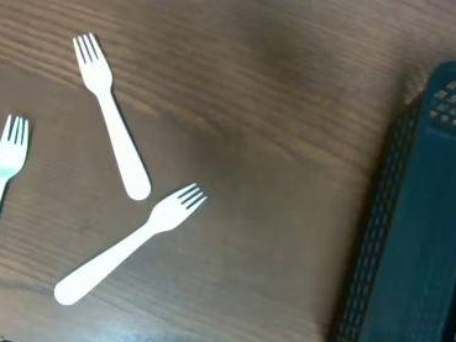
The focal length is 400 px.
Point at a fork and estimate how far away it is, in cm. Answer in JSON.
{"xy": [176, 208], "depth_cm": 36.6}
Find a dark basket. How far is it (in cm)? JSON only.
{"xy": [447, 285], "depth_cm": 38.0}
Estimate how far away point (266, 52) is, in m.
0.389
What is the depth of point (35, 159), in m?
0.365
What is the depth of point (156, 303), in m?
0.362
